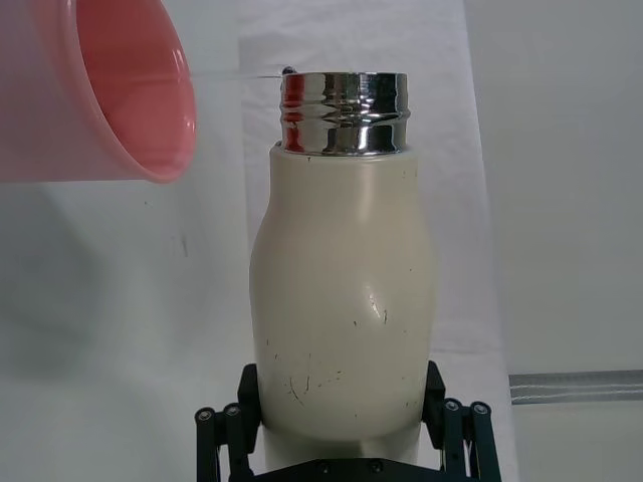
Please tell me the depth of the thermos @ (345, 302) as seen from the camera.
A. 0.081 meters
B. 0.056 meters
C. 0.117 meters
C. 0.117 meters
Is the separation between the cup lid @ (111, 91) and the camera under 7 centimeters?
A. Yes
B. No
B. No
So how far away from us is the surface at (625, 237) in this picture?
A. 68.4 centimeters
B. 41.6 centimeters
A. 68.4 centimeters
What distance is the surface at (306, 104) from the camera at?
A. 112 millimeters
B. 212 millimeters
A. 112 millimeters
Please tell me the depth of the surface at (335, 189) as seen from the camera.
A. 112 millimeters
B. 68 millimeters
A. 112 millimeters
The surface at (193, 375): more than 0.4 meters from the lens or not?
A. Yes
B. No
B. No
